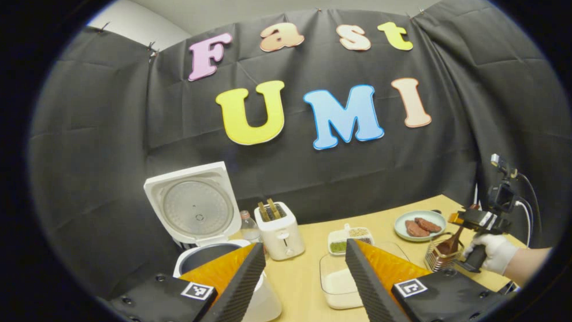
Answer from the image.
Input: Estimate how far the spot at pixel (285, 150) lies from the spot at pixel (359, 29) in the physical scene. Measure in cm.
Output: 96.3 centimetres.
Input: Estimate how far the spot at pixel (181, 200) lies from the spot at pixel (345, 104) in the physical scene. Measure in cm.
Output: 86.0 centimetres.
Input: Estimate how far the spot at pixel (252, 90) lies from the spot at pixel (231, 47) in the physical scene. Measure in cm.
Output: 37.9 centimetres.
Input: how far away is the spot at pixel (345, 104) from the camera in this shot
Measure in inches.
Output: 34.2 inches.
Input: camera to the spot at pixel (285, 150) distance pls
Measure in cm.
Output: 91.0 centimetres.
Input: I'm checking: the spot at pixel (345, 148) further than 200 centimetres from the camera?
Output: No.
